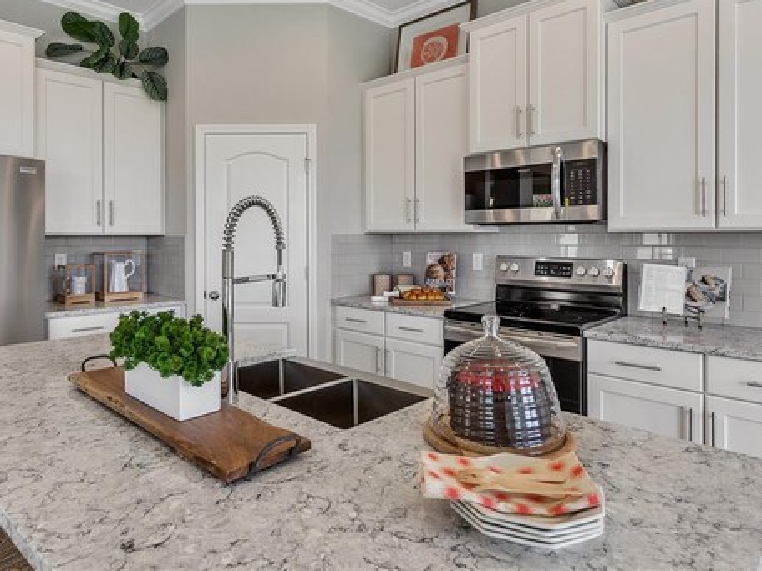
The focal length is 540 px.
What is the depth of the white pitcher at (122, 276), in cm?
379.1
